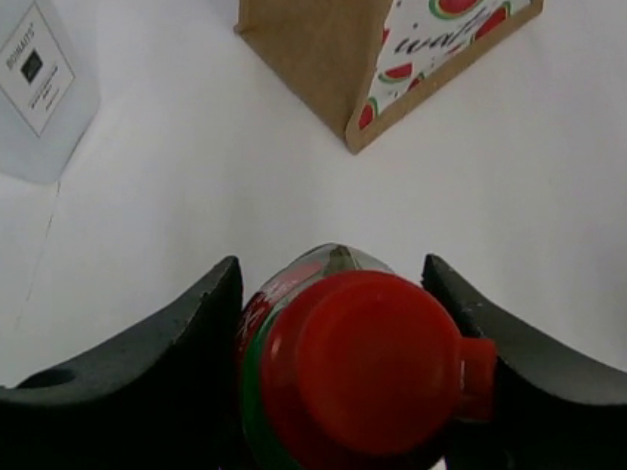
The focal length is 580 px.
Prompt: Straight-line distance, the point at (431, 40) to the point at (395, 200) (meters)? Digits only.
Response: 0.111

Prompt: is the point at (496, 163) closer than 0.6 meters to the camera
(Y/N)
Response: Y

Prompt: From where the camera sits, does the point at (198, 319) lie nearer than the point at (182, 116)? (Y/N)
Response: Y

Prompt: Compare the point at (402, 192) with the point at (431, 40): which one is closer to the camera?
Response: point at (431, 40)

